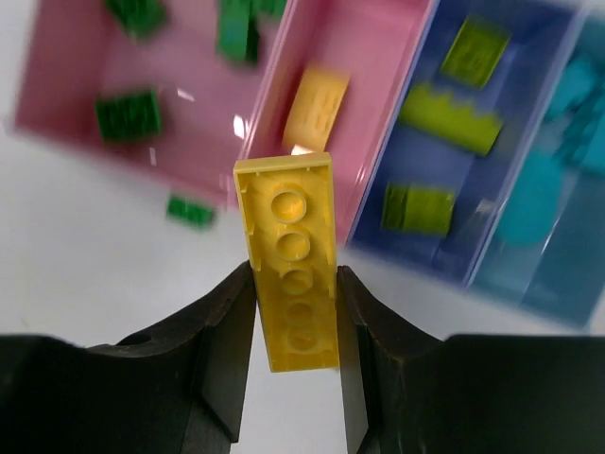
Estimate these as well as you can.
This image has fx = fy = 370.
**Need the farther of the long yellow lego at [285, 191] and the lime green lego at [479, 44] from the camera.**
The lime green lego.

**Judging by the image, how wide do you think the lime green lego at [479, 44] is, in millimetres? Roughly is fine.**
31 millimetres.

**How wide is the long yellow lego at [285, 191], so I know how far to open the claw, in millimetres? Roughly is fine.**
30 millimetres.

